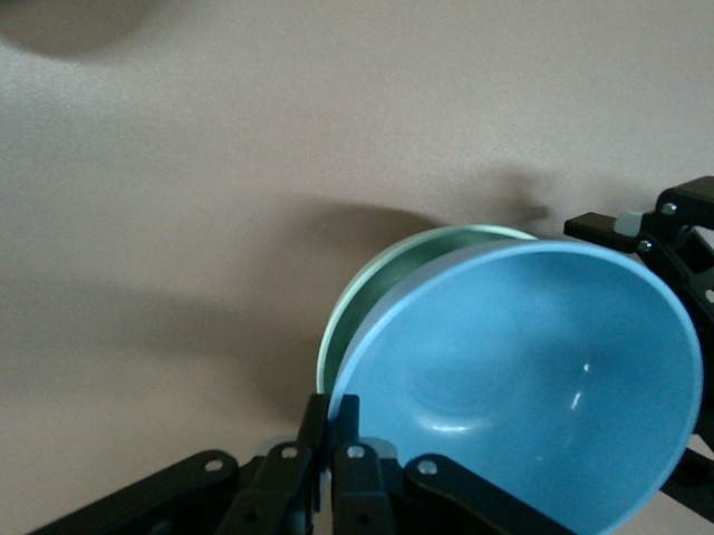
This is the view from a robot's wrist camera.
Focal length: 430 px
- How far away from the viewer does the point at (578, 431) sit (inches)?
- 7.0 in
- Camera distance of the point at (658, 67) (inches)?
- 9.0 in
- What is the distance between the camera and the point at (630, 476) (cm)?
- 15.8 cm
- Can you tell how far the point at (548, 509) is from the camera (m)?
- 0.171 m
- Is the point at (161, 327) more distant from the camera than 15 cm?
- yes
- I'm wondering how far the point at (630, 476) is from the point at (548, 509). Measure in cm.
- 3.4 cm
